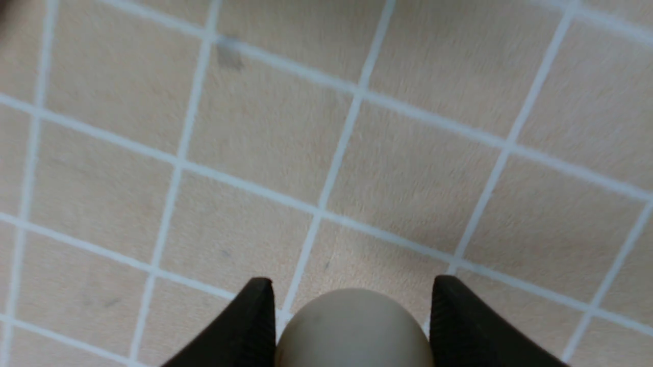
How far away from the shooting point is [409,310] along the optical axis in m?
0.159

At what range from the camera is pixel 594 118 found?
138mm

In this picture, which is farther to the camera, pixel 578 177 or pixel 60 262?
pixel 60 262

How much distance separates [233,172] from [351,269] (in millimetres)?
51

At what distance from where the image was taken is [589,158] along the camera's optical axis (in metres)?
0.141

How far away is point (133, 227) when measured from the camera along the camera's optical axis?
15.8 cm

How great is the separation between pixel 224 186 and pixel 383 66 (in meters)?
0.063

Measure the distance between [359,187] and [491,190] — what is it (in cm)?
4.1

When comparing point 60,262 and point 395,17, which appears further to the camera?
point 60,262

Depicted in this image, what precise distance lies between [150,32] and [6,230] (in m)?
0.088

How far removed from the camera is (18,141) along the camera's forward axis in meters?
0.153

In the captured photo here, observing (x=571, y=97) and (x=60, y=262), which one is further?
(x=60, y=262)

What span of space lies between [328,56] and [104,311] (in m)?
0.120

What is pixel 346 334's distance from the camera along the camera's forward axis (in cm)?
10.2

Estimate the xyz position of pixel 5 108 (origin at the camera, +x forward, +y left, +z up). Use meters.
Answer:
(0.150, 0.107, 0.027)

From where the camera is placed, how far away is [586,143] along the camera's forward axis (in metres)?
0.140

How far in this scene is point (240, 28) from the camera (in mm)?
138

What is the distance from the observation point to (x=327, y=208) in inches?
5.95

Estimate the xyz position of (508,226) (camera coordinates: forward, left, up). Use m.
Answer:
(0.148, -0.055, -0.011)

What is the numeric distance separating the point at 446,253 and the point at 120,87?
4.59 inches

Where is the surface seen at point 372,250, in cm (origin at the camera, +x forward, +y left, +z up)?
(15.4, -1.2, -1.9)
